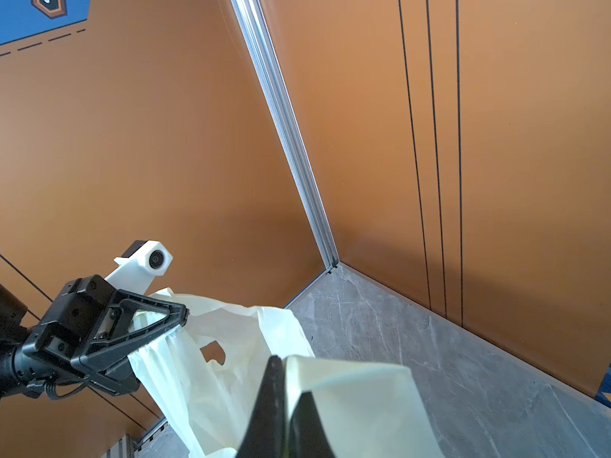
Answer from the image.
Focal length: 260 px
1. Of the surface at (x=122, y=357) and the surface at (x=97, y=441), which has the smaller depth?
The surface at (x=122, y=357) is in front.
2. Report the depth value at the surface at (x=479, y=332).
Estimated at 0.593 m.
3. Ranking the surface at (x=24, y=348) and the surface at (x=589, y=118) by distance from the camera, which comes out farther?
The surface at (x=589, y=118) sits farther back.
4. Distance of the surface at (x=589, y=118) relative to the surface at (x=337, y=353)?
Roughly 0.571 m.
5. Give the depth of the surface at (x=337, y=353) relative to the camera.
I'd say 0.639 m.
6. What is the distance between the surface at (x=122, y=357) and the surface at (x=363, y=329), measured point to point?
Roughly 0.562 m.
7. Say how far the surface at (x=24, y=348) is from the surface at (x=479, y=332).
I get 0.729 m.
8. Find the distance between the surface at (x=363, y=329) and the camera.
Its depth is about 0.669 m.
